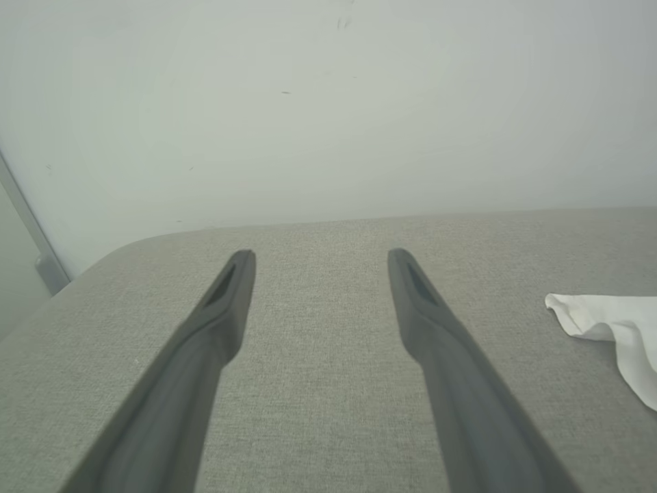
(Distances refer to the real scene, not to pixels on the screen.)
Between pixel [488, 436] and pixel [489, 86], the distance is 62.0 cm.
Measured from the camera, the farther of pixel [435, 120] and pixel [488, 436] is pixel [435, 120].
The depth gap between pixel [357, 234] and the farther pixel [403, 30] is 7.7 cm.
